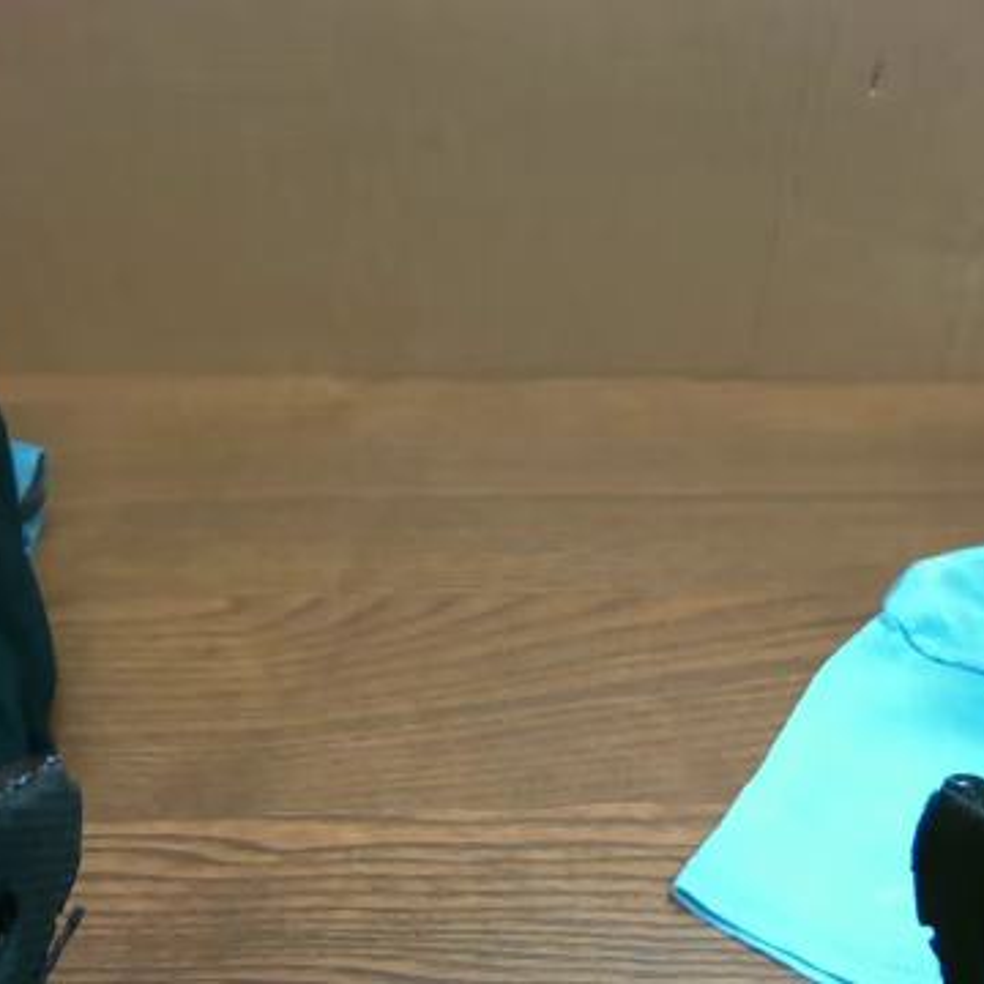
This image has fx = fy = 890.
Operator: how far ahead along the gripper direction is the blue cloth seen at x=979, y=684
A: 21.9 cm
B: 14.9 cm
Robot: A
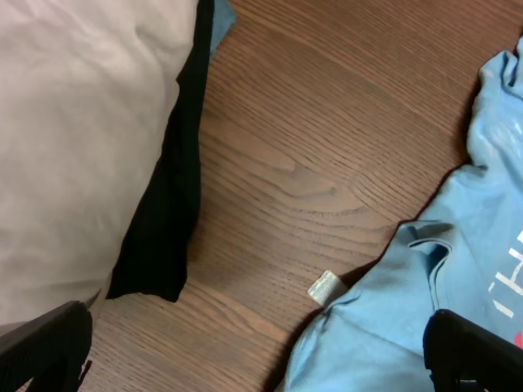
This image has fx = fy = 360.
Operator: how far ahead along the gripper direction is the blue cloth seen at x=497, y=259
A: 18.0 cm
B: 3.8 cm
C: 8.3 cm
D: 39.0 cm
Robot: A
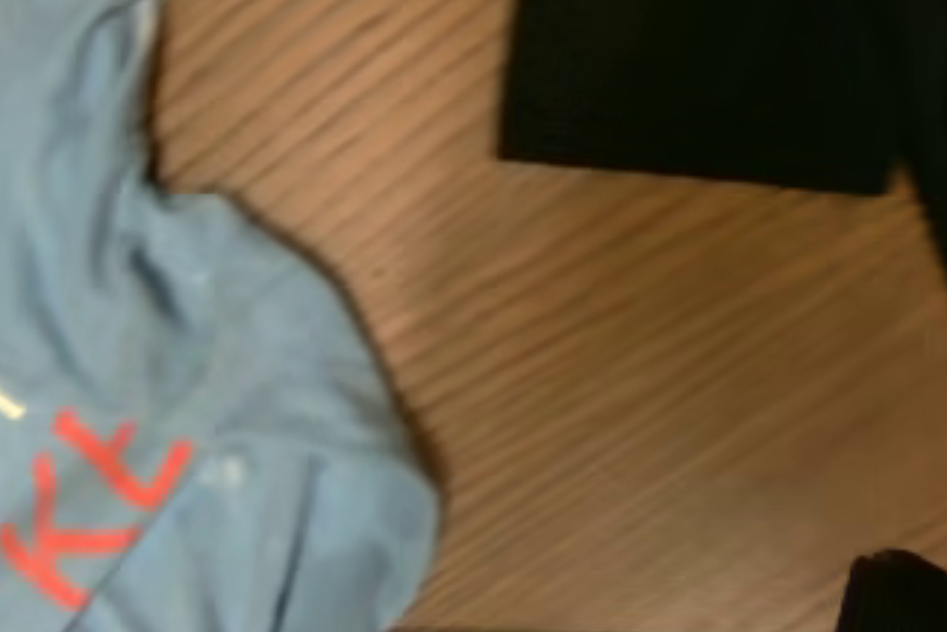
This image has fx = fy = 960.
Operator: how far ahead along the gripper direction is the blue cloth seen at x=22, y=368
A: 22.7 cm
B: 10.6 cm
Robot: A
